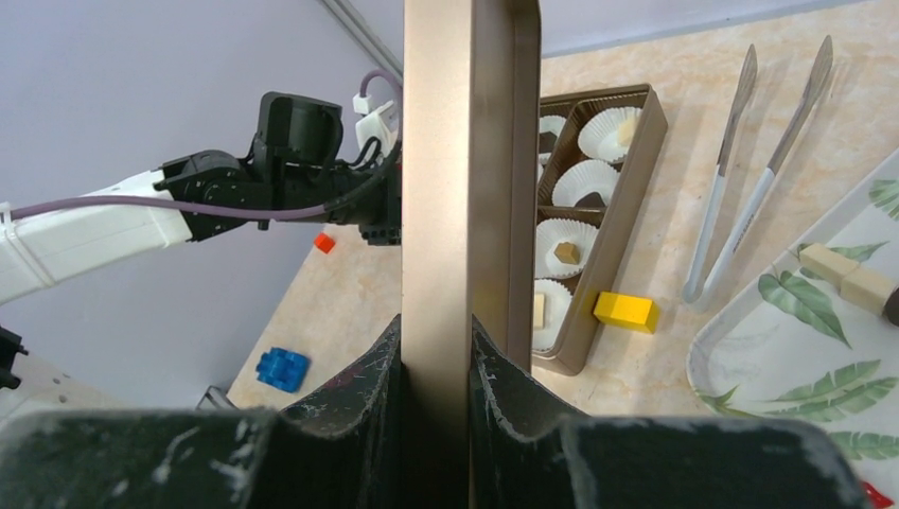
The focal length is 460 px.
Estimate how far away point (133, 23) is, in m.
0.667
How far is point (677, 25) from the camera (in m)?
0.590
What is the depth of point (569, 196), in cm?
52.9
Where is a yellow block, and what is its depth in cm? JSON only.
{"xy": [629, 312], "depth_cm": 41.6}
